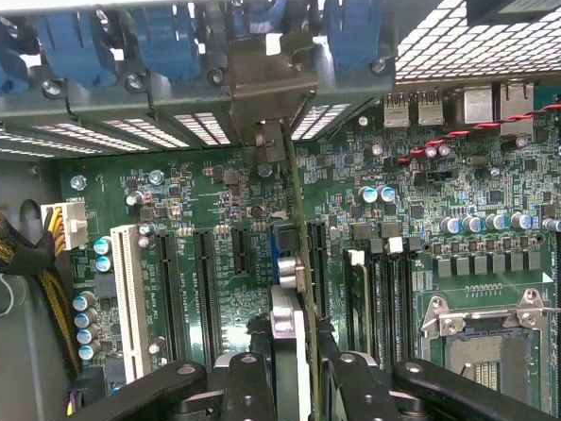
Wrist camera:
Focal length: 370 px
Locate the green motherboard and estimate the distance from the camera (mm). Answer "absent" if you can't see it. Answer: (x=208, y=196), 202 mm
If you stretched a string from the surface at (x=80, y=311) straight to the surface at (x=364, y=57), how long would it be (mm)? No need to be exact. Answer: About 192 mm.
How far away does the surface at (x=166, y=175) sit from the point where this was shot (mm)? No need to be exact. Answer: About 200 mm.
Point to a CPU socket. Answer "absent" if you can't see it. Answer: (x=485, y=331)
